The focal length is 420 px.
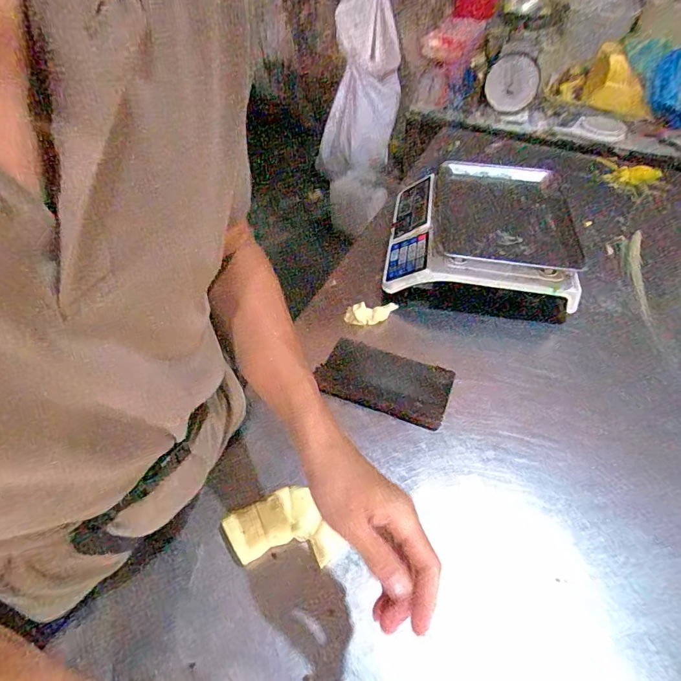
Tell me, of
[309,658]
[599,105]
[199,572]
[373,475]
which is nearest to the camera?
[373,475]

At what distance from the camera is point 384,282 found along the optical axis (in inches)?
29.28

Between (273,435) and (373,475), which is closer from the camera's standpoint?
(373,475)

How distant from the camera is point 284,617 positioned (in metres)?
0.453

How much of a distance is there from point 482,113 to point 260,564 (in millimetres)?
1537

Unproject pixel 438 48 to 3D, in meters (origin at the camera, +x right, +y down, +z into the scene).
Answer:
(0.368, -1.095, 1.574)

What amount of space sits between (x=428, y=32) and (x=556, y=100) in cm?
55.7

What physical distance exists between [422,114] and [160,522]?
1.605 m

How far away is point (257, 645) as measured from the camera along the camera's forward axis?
438mm

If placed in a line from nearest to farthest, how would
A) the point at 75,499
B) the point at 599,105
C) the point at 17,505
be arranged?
the point at 17,505
the point at 75,499
the point at 599,105

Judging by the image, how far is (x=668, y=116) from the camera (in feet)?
4.093

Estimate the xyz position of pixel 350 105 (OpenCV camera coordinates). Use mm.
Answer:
(52, -1208, 2153)

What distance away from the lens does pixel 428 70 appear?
1586 mm

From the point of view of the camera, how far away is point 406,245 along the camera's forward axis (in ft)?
2.539

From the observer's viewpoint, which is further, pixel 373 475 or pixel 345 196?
pixel 345 196

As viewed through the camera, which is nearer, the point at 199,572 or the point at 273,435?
the point at 199,572

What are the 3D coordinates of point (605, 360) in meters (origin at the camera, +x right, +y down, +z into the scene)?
(0.393, 0.030, 0.621)

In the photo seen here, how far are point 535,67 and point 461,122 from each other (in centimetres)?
38.0

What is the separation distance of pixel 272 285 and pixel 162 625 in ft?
1.237

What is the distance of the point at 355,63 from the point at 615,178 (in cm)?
160.6

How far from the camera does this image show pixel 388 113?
2.054 m

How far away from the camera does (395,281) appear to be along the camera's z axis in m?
0.727

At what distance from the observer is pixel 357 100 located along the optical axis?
6.992ft
